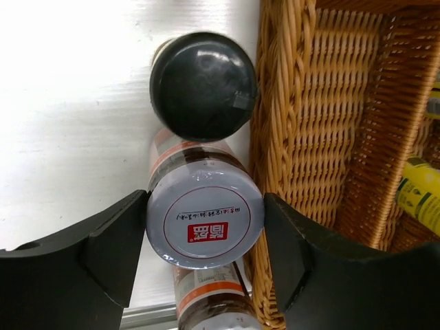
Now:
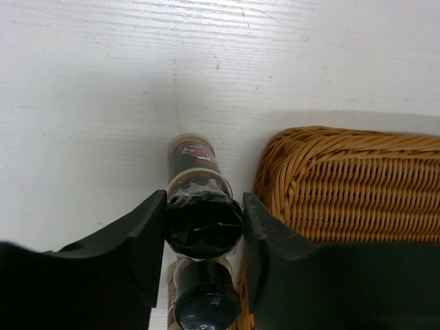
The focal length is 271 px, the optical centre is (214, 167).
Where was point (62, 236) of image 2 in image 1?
out of view
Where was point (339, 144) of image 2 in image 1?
out of view
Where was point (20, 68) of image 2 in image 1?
out of view
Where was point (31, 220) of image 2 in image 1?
out of view
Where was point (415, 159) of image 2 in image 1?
out of view
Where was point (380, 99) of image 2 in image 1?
out of view
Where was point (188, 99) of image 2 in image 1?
out of view
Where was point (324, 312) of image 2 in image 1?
on the gripper
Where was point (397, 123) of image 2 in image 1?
out of view
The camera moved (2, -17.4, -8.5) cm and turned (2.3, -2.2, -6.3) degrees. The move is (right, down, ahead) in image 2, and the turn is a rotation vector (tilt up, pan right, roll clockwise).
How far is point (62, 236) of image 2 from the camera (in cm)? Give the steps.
In image 1: out of view, so can't triangulate
Depth by eye ≈ 24.2 cm
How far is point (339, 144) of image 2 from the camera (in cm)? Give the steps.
In image 1: out of view, so can't triangulate
Depth by eye ≈ 17.4 cm
